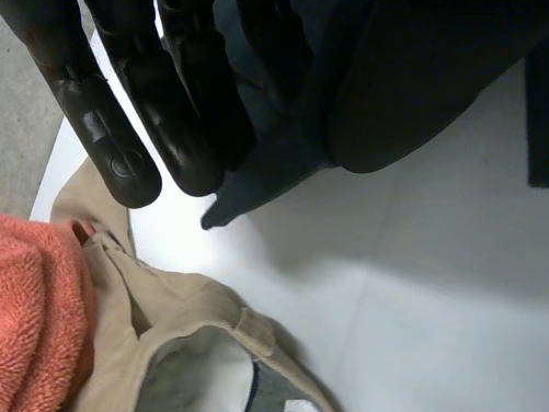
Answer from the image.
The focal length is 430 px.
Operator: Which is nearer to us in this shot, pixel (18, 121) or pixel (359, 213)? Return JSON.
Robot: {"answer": "pixel (359, 213)"}
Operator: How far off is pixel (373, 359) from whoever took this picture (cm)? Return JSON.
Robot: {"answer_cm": 13.6}
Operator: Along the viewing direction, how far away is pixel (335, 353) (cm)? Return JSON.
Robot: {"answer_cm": 14.7}
